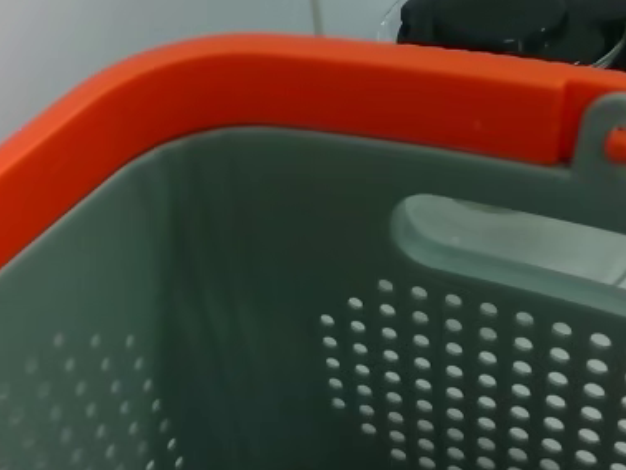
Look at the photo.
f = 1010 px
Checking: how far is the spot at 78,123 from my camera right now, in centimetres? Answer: 24.5 cm
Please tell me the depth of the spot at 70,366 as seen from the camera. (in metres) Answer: 0.269 m
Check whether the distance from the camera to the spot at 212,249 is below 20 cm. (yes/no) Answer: No
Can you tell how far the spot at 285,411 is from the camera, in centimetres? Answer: 33.6 cm
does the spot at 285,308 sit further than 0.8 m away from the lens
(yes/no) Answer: No
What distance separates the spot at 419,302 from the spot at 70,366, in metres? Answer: 0.099 m
